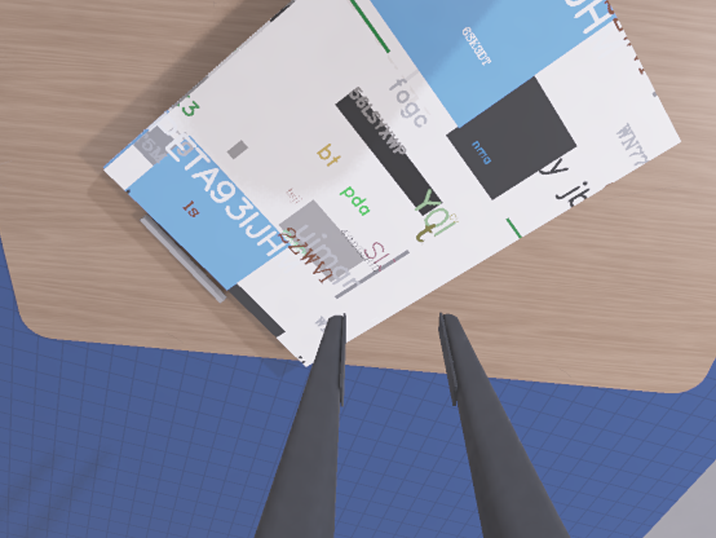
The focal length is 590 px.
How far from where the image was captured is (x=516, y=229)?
0.862 ft

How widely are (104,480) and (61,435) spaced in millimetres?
43

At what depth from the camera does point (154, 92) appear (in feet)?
0.816

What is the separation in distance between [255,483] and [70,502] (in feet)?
0.415

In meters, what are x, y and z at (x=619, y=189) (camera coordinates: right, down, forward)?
(0.116, -0.035, 0.266)

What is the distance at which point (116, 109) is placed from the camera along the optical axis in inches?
9.95

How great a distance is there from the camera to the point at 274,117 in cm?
24.0

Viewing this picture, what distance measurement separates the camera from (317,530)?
87mm

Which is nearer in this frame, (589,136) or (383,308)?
(589,136)

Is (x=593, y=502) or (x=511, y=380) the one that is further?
(x=593, y=502)

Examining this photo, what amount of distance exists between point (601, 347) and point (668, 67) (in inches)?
5.55

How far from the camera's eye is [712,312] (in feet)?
0.978

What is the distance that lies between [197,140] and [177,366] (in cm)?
13.8

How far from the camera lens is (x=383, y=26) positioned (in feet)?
0.725

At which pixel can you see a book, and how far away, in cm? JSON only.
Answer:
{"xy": [396, 135], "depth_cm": 24.2}

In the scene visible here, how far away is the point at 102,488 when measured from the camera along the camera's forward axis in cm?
38.1

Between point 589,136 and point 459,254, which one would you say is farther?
point 459,254

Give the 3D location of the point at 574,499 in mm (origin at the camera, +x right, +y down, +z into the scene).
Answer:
(136, 145, 374)
